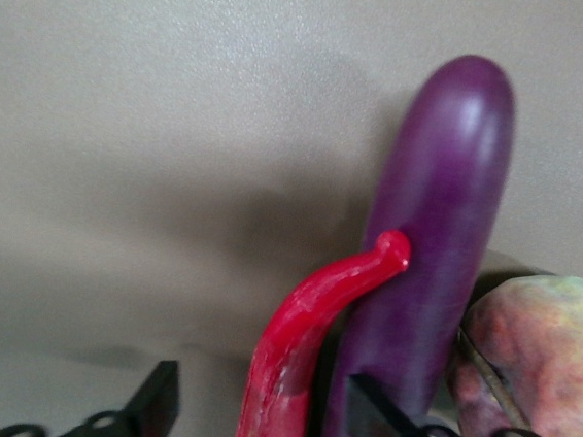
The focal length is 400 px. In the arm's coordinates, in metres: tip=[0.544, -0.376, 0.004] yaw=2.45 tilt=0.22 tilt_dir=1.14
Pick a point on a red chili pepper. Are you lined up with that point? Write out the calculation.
Red chili pepper: at (298, 359)
Where the gripper would land: (265, 379)
Gap right in the image: about 0.012 m
Gap up in the image: about 0.022 m
Image right, in the arm's axes = (cos(yaw), sin(yaw)) = (cos(2.45), sin(2.45)) = (-0.770, 0.638)
Image up, in the arm's axes = (-sin(yaw), cos(yaw)) = (-0.638, -0.770)
Move = gap right * image right + gap up * image up = 0.012 * (-0.770, 0.638) + 0.022 * (-0.638, -0.770) = (-0.023, -0.009) m
Target = tip + move = (0.544, -0.376) + (-0.023, -0.009) = (0.521, -0.385) m
Length of the move = sqrt((-0.023)^2 + (-0.009)^2) = 0.025 m
Lined up (within 0.02 m)? 0.025 >= 0.02, so no
